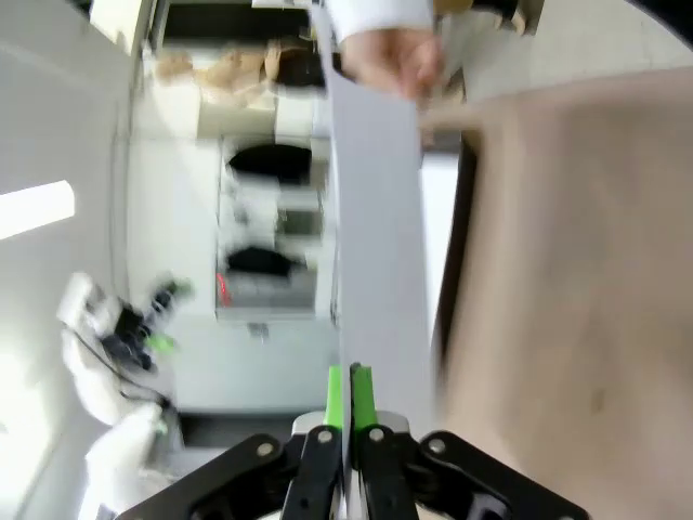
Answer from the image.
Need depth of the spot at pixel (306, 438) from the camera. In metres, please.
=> approx. 0.10 meters
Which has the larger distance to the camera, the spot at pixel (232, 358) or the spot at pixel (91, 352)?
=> the spot at pixel (232, 358)
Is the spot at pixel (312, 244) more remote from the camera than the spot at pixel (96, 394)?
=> yes
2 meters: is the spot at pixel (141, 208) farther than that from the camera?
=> yes
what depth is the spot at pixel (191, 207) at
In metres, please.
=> approx. 3.79 meters
